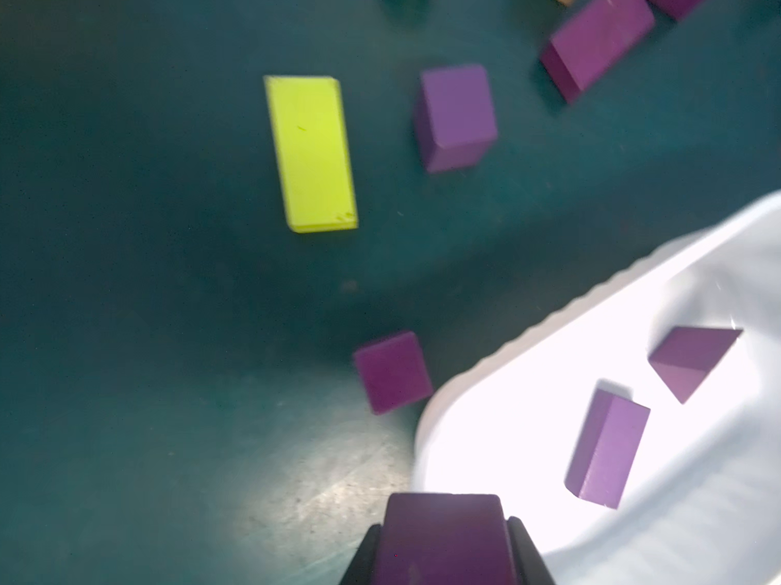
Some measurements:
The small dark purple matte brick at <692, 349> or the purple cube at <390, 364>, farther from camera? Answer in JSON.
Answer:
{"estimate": "small dark purple matte brick"}
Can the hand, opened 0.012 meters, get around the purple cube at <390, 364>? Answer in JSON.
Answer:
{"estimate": false}
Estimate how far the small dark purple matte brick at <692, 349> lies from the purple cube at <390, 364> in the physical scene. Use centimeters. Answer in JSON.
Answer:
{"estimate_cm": 17.4}
